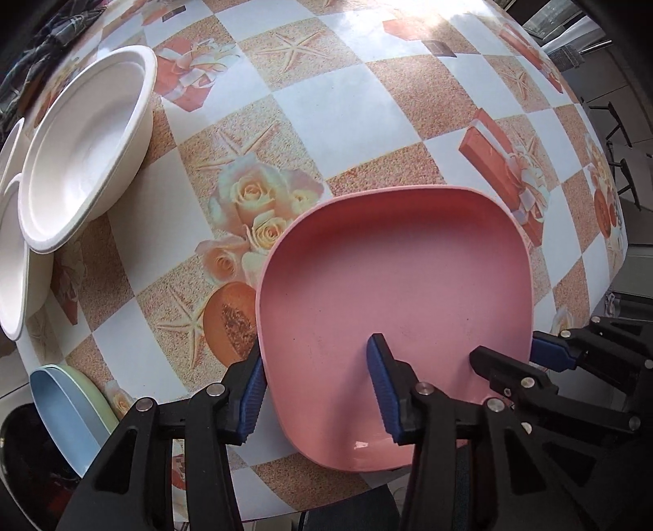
**At what distance from the camera does the spot at pixel (193, 202) appear?**
approximately 13.6 cm

**Is the gap between the camera and the spot at pixel (252, 366) smaller than 5 cm? Answer yes or no.**
no

**What distance separates the spot at pixel (155, 186) from the camera?**
approximately 13.4 cm

**What depth would a depth sensor at the camera report for the spot at pixel (294, 291)?**
approximately 12.2 cm

**Estimate the distance between the camera and the spot at pixel (269, 65).**
approximately 13.1 cm

**i need the depth for the spot at pixel (378, 271)**
approximately 12.9 cm

**Checking: how far is the spot at pixel (269, 65) from the spot at pixel (155, 186)?**
approximately 11.9 cm

**Straight-line distance, the spot at pixel (193, 202) to the spot at pixel (252, 366)?**
approximately 10.5 cm

